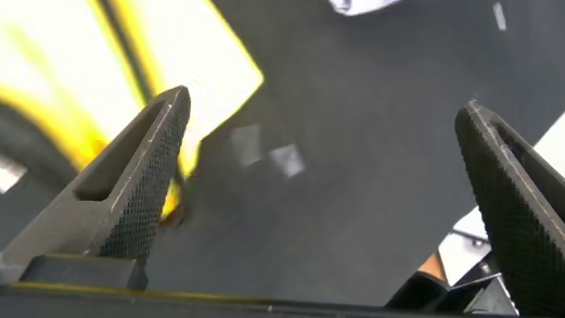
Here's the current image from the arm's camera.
1. Which sits closer to the camera, point (126, 4) or point (442, 160), in this frame? Answer in a sentence.
Of point (442, 160) and point (126, 4), the one nearer the lens is point (126, 4).
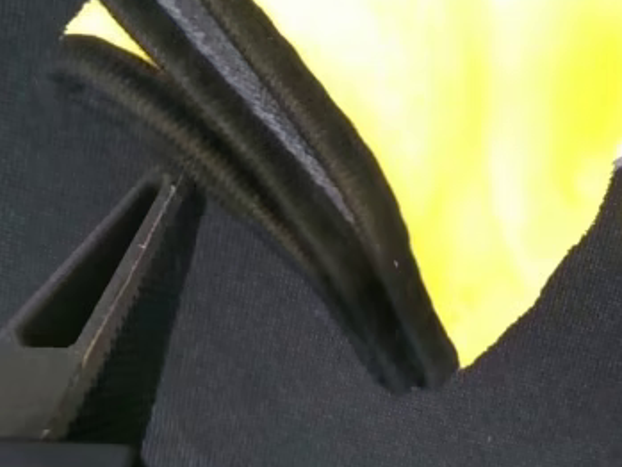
2. Which sits closer to the camera, point (262, 321) or point (576, 173), in this frame? Answer in a sentence.
Of point (576, 173) and point (262, 321), the one nearer the lens is point (576, 173).
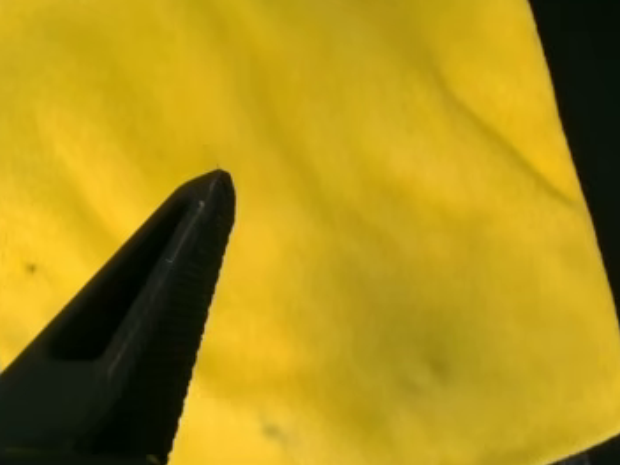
3. Which sits closer to the camera, point (41, 386) or point (516, 275), in this frame? Answer in a sentence.
Of point (516, 275) and point (41, 386), the one nearer the lens is point (41, 386).
